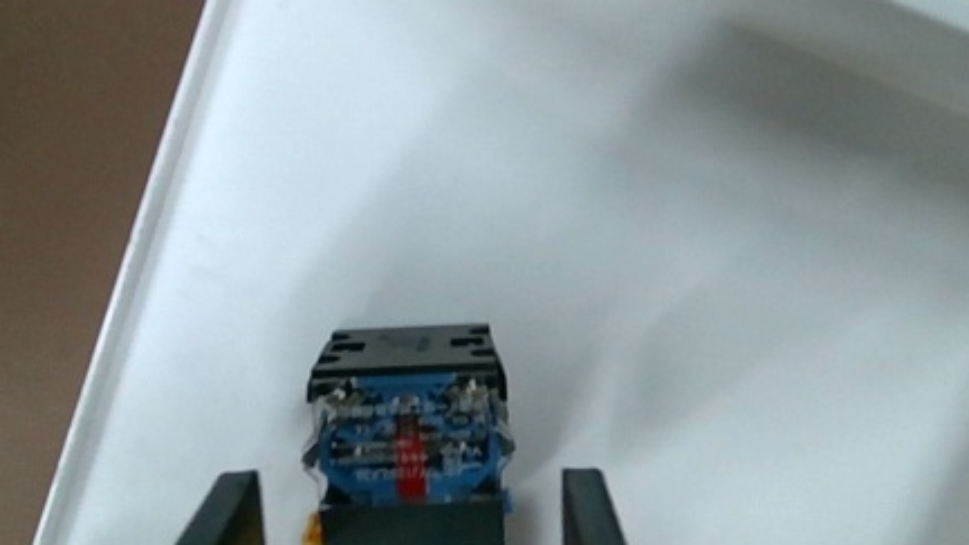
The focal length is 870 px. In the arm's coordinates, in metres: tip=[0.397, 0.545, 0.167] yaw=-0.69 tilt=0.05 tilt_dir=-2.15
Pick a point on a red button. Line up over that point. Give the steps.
Red button: at (409, 490)
Where the gripper would land: (410, 510)
Offset right in the picture ≈ 0.001 m
Offset up in the picture ≈ 0.011 m
Picture right, in the arm's axes = (cos(yaw), sin(yaw)) = (cos(-0.69), sin(-0.69)) = (0.771, -0.637)
Picture up, in the arm's axes = (-sin(yaw), cos(yaw)) = (0.637, 0.771)
Move = offset right × picture right + offset up × picture up = 0.001 × (0.771, -0.637) + 0.011 × (0.637, 0.771) = (0.008, 0.008) m
New position = tip + move = (0.397, 0.545) + (0.008, 0.008) = (0.405, 0.553) m
Length of the move = √(0.008² + 0.008²) = 0.011 m
Already lined up (within 0.02 m)? 0.011 < 0.02, so yes
